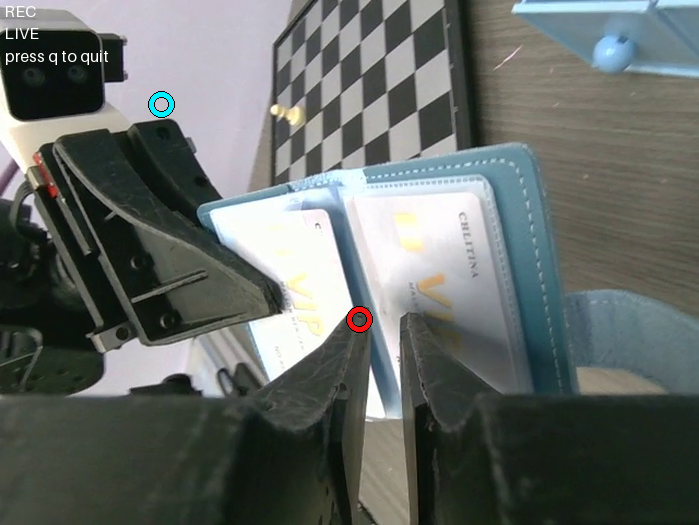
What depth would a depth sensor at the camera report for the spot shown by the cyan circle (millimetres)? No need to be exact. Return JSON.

{"answer_mm": 678}

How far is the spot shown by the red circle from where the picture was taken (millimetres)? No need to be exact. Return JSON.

{"answer_mm": 128}

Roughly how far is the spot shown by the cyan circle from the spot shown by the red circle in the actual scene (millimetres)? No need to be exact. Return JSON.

{"answer_mm": 652}

